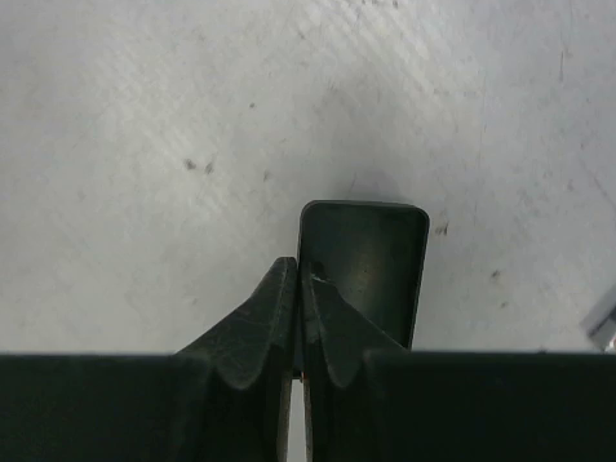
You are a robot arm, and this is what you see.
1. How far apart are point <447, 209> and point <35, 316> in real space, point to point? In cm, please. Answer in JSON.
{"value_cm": 15.2}
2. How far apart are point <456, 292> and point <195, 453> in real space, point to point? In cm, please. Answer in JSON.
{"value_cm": 14.5}
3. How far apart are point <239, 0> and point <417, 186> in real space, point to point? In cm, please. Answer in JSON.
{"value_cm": 8.0}
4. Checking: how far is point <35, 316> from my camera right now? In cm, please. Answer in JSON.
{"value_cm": 18.7}
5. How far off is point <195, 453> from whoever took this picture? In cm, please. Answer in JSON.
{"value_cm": 3.9}
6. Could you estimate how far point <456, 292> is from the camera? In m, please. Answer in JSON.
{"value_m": 0.171}
